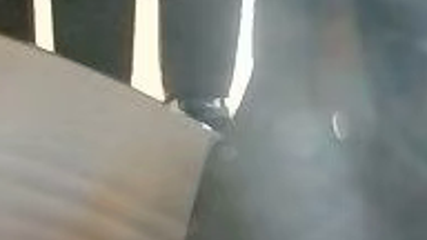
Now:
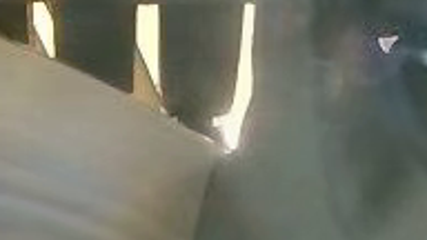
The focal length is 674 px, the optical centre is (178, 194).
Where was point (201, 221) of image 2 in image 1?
moved
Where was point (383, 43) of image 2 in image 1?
moved
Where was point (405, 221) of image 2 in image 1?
moved
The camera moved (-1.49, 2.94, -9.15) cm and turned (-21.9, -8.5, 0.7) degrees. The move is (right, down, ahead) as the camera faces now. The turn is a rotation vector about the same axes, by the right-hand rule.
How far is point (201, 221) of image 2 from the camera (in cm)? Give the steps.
Same point in image 1: it moved, so can't triangulate
Estimated depth ≈ 9.7 cm
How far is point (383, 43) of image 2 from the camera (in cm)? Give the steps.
Same point in image 1: it moved, so can't triangulate
Estimated depth ≈ 7.0 cm
